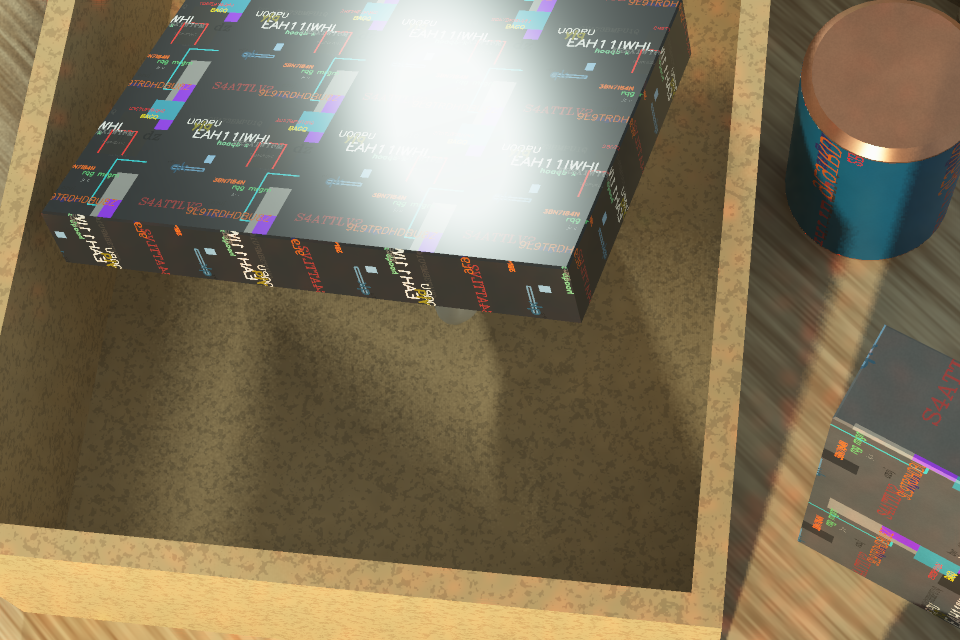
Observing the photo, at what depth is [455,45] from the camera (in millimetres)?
745

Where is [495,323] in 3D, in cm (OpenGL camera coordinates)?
(0.7, -0.2, -83.6)

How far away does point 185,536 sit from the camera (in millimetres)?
814

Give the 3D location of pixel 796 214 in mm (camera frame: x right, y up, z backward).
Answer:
(142, 47, -833)

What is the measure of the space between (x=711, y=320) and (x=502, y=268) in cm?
19.5

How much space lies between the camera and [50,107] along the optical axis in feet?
2.499

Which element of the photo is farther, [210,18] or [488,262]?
[210,18]

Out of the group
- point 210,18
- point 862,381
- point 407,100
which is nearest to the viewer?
point 862,381

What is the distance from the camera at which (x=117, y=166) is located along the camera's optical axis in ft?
2.421

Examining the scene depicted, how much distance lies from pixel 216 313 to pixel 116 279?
0.169 ft

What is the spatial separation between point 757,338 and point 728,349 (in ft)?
0.428

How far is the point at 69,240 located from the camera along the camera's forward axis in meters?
0.737

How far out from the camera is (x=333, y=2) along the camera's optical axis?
0.783 m

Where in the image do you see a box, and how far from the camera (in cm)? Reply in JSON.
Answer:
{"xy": [382, 148], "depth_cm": 71.1}

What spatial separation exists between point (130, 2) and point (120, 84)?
0.039 m

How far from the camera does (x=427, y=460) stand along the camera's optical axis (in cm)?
81.6

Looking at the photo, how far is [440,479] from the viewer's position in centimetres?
81.3

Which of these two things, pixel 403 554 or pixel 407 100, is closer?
pixel 407 100
